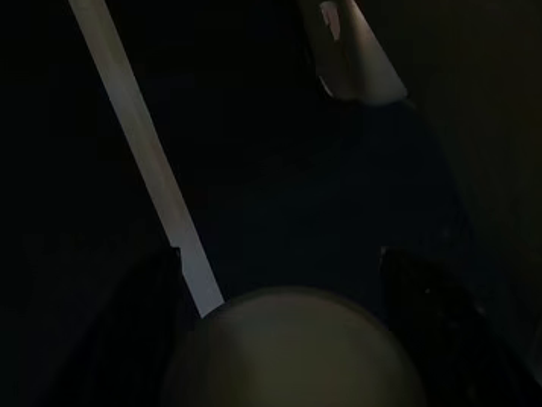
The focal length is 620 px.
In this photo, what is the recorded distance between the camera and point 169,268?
96mm

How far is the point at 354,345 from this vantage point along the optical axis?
85mm

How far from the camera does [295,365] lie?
83 mm

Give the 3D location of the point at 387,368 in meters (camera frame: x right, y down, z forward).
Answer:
(0.016, 0.022, 0.083)

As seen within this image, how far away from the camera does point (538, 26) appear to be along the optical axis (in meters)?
0.096

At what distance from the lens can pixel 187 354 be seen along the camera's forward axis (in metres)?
0.086

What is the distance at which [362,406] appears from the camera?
80 millimetres

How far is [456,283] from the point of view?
0.090 metres

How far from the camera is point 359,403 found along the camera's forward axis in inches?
3.15

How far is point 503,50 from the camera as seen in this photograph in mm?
103

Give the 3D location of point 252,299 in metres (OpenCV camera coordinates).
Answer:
(-0.003, 0.014, 0.090)

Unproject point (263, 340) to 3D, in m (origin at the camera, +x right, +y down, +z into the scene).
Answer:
(-0.001, 0.019, 0.085)
